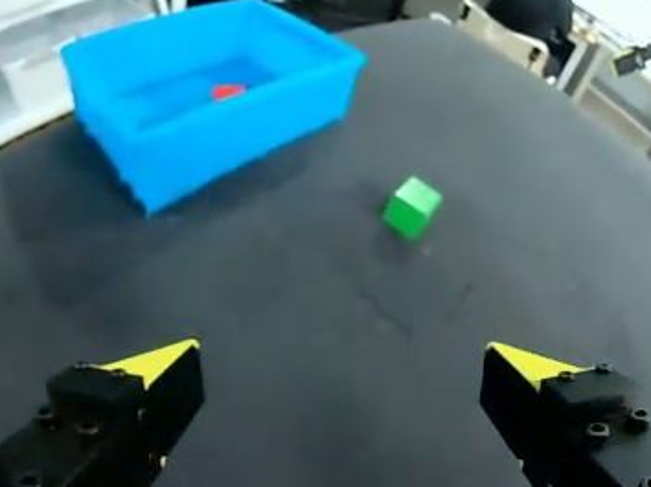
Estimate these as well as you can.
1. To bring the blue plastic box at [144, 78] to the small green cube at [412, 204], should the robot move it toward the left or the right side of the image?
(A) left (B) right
B
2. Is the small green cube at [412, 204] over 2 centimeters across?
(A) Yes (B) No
A
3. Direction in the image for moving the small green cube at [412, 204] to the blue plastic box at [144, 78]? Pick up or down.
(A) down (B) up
B
